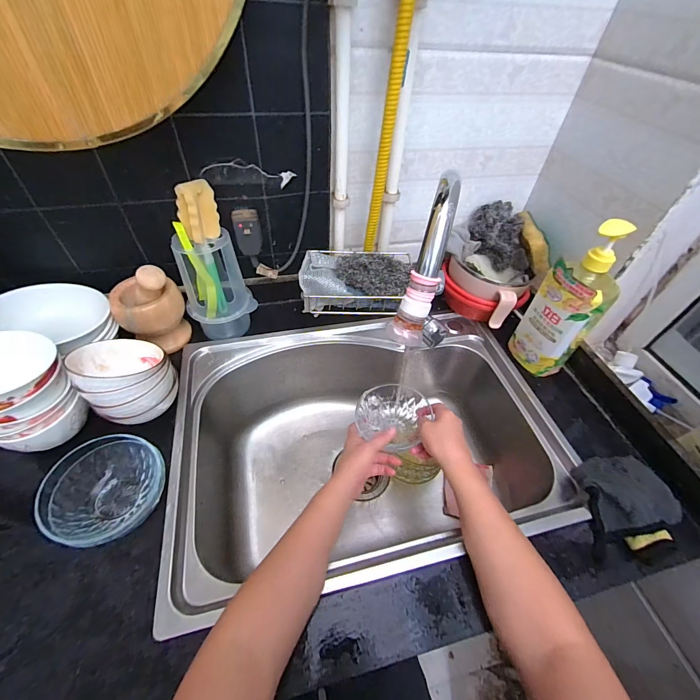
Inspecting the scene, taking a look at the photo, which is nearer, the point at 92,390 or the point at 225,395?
the point at 92,390

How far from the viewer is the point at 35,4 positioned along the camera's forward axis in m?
0.28

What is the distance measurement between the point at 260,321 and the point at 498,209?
0.50 meters

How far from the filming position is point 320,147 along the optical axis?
1.714 feet

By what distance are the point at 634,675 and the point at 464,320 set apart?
71.5cm

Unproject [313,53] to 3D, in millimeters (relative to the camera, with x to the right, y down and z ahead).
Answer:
(-47, -386, 439)

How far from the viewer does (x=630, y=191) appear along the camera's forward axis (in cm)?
49.3

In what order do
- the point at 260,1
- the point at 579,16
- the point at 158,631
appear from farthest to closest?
the point at 579,16 → the point at 260,1 → the point at 158,631

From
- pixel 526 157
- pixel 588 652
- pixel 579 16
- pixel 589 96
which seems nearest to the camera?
pixel 588 652

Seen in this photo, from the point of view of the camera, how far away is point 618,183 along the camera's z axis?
1.666 feet

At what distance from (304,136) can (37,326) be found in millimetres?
520

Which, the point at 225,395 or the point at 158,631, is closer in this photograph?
the point at 158,631

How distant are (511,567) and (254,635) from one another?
0.27 m

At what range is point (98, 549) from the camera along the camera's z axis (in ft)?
1.31

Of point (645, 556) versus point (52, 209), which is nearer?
point (645, 556)

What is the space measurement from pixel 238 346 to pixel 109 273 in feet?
0.82

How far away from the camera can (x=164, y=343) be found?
582mm

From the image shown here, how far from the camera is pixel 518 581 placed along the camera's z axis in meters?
0.35

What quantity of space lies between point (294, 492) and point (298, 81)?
2.164 ft

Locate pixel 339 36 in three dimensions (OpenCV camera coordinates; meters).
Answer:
(-0.013, -0.389, 0.419)

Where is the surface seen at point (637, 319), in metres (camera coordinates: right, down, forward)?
(0.524, -0.057, 0.615)

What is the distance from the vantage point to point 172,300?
1.807 ft

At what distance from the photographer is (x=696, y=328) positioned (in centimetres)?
105.7
